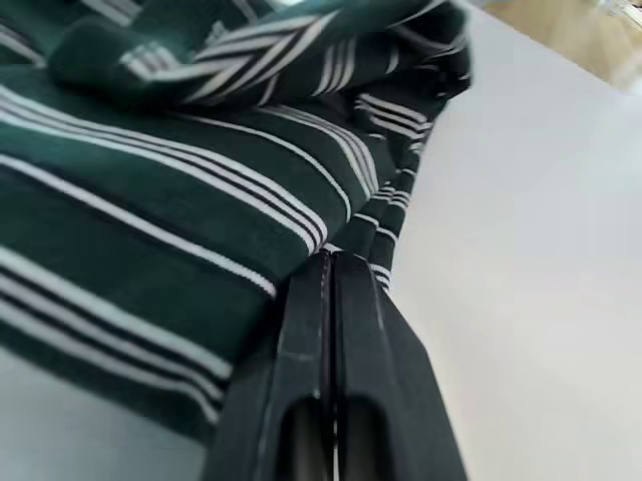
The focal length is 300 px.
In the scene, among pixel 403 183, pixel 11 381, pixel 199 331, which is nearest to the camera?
pixel 199 331

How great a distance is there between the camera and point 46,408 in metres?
0.089

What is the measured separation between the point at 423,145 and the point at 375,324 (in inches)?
5.58

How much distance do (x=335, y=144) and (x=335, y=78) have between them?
34 millimetres

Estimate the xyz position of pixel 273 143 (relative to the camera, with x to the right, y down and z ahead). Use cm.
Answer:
(-1.4, -3.2, 8.8)

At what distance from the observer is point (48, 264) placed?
67mm

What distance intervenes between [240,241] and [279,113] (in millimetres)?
54

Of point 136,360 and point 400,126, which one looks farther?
point 400,126

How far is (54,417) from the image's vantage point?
0.291ft

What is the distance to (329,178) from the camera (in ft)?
0.304

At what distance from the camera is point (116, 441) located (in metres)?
0.090

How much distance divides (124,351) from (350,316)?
49 mm

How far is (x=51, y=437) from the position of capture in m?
0.086

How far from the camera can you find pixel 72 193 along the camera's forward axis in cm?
6.9

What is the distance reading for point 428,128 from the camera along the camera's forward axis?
7.02 inches

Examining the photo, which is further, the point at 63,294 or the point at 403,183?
the point at 403,183

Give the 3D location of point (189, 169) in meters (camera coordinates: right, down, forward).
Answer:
(-0.032, -0.021, 0.074)

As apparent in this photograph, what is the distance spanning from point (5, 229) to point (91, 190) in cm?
2.1

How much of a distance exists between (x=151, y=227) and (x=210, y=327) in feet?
0.083

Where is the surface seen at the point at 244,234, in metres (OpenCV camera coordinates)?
(-0.018, -0.004, 0.069)

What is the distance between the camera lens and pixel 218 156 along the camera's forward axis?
7.8 centimetres

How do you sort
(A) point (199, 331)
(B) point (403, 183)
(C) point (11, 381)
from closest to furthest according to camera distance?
1. (A) point (199, 331)
2. (C) point (11, 381)
3. (B) point (403, 183)
